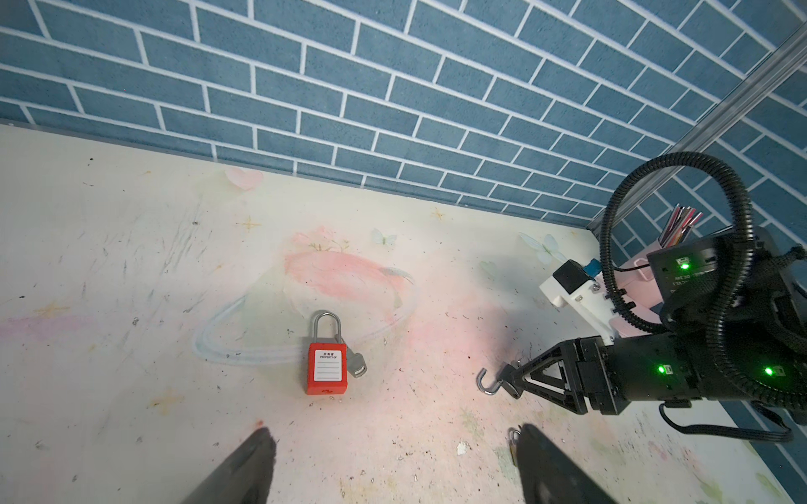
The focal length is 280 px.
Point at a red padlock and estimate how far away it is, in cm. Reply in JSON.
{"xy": [326, 354], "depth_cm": 29.7}
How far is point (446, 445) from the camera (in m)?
0.304
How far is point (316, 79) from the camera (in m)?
0.405
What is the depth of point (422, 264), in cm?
45.0
